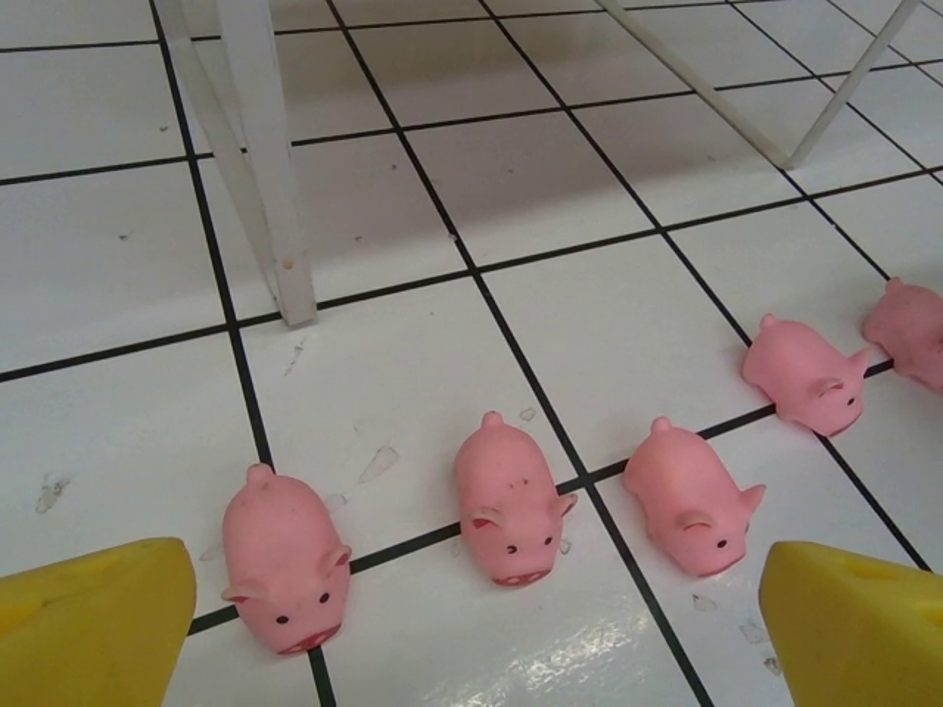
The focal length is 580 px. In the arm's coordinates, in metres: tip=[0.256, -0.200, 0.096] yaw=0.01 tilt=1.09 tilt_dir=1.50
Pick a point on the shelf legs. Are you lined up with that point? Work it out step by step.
Shelf legs: at (273, 164)
Where the gripper would land if lowered straight down: (425, 657)
Offset right in the image ≈ -0.055 m
Offset up in the image ≈ 0.110 m
Image right, in the arm's axes = (cos(yaw), sin(yaw)) = (cos(0.01), sin(0.01)) = (1.000, 0.010)
Image up, in the arm's axes = (-sin(yaw), cos(yaw)) = (-0.010, 1.000)
Move = offset right × image right + offset up × image up = -0.055 × (1.000, 0.010) + 0.110 × (-0.010, 1.000) = (-0.056, 0.109) m
Target = tip + move = (0.256, -0.200) + (-0.056, 0.109) = (0.200, -0.091) m
Distance to move = √((-0.056)² + 0.109²) = 0.123 m
Lined up (within 0.02 m)? 0.123 ≥ 0.02, so no
